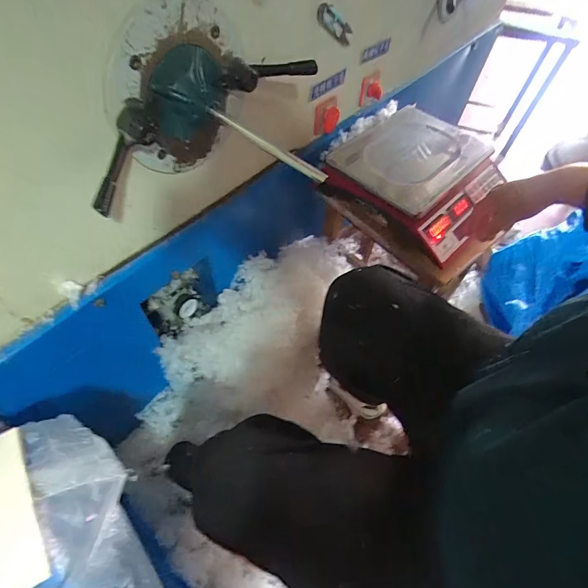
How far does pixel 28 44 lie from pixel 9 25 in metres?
0.016

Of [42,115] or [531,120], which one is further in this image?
[531,120]

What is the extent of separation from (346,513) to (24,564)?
0.336 meters

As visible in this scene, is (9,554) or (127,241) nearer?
(9,554)

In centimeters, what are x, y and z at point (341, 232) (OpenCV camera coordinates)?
(13.5, -17.3, 103.7)

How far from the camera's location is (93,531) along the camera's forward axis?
41.9 cm

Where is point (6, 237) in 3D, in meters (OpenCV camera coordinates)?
(-0.316, -0.062, 0.401)

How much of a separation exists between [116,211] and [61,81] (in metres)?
0.161

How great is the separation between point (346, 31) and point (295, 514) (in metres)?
0.737

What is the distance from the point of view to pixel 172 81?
1.335 feet

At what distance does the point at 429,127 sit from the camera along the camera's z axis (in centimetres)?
81.0

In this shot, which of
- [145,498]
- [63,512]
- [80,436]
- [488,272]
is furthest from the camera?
[488,272]

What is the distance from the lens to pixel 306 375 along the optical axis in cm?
77.9

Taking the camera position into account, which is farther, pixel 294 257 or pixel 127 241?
pixel 294 257

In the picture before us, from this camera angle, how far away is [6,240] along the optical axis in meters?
0.403

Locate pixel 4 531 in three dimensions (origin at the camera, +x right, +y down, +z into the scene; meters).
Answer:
(-0.305, 0.250, 0.385)

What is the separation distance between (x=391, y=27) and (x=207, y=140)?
1.692 feet

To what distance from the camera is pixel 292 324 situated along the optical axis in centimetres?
71.5

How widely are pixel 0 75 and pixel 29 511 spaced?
439 mm

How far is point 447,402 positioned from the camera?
1.887ft

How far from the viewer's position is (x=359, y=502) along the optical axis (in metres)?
0.416

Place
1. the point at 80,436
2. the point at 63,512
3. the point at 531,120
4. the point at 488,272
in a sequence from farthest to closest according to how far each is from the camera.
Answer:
the point at 531,120 > the point at 488,272 > the point at 80,436 > the point at 63,512

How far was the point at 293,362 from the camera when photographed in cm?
73.2
